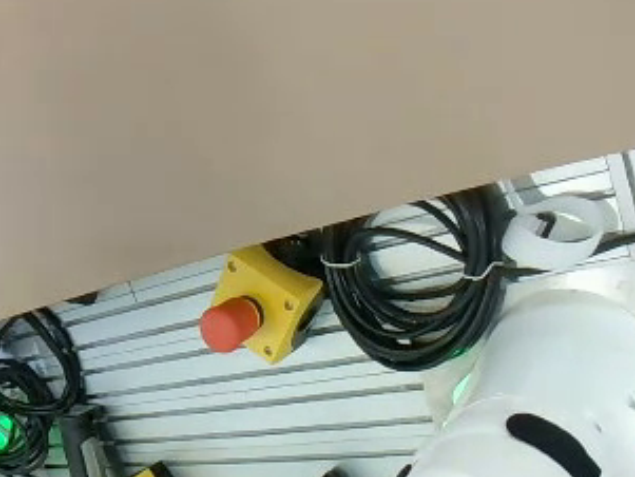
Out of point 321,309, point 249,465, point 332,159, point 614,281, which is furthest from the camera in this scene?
point 249,465

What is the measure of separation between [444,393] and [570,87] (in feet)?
0.990

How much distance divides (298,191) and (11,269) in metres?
0.307

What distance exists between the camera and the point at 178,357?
29.65 inches

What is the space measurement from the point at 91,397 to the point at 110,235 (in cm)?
36.0

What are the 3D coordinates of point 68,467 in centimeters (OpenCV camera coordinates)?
(-28.9, 26.6, 83.4)

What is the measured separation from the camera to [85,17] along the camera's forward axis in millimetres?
507

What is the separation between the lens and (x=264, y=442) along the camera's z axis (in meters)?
0.727

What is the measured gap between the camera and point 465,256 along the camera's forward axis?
0.532 metres

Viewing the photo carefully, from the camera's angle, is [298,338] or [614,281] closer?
[614,281]

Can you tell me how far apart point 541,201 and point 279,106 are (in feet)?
0.611

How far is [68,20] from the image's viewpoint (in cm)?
51.4

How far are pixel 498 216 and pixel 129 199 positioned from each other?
25.8 centimetres

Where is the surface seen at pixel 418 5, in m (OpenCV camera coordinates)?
(0.056, -0.124, 0.396)

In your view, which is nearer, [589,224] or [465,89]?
[465,89]

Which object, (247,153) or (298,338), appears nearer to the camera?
(247,153)

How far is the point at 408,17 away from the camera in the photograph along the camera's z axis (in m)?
0.400

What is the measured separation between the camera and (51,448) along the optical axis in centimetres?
88.8

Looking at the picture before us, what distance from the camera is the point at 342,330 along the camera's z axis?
638 millimetres

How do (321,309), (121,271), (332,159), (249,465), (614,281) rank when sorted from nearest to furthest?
(332,159), (614,281), (121,271), (321,309), (249,465)

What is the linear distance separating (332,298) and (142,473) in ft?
1.164

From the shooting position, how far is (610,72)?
358 millimetres

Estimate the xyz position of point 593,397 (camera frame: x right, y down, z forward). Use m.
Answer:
(0.165, 0.088, 0.426)
